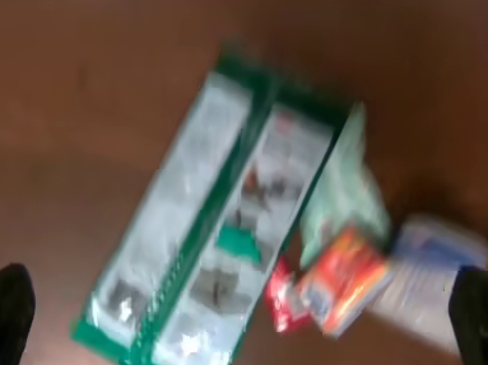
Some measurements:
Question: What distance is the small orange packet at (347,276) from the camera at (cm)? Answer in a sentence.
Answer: The small orange packet at (347,276) has a depth from the camera of 33.7 centimetres.

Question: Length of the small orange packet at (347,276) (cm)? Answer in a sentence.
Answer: Lengthwise, the small orange packet at (347,276) comes in at around 7.9 centimetres.

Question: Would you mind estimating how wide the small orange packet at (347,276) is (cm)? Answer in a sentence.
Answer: A gripper closing on the small orange packet at (347,276) needs an opening of about 5.2 centimetres.

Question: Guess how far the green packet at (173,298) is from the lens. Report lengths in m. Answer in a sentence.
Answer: The green packet at (173,298) has a depth from the camera of 0.355 metres.

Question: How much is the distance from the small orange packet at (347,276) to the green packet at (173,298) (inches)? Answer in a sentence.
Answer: The small orange packet at (347,276) and the green packet at (173,298) sit about 5.8 inches from each other.

